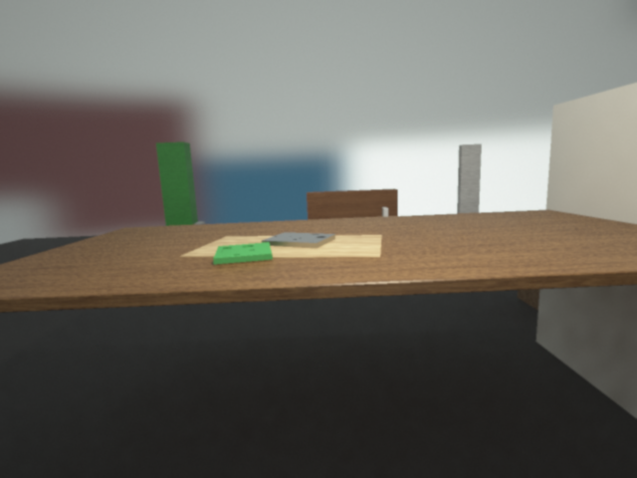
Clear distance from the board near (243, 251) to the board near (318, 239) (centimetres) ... 1.7
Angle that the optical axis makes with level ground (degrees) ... 11
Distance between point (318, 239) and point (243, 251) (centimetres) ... 22.1
